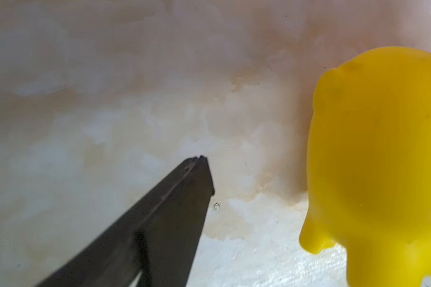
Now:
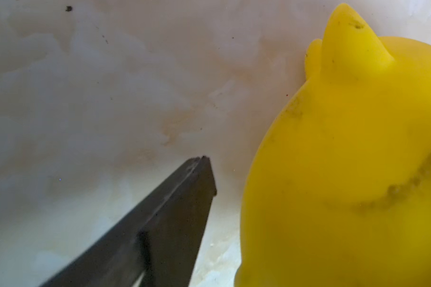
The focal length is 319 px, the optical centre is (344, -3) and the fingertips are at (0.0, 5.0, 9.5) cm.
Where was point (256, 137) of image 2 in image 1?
[299, 97]
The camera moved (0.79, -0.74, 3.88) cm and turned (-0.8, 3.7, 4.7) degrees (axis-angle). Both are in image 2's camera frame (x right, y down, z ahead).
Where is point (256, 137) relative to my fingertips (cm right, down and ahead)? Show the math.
In image 1: (299, 97)
Lens distortion: small
Corrected for the turn = (299, 97) rotated by (0.8, -3.7, -4.7) degrees = (286, 97)
Parallax in y = 97 - 137 = -40 px
Pixels from centre = 97 - (-3) = 100 px
Depth = (focal length * move down - pixels from centre * move ahead) / parallax = (319 * (-0.74) - 100 * 3.88) / (-40) = (-236.06 - 388) / (-40) = -624.06 / (-40) = 15.6 cm
Right of the camera ~ -4.3 cm
Down from the camera ~ 6.5 cm
Offset = (right, down, depth) - fingertips = (-4.3, 6.5, 15.6) - (0.0, 5.0, 9.5) = (-4.3, 1.5, 6.1) cm
Would the fingertips close on that exact spot? no
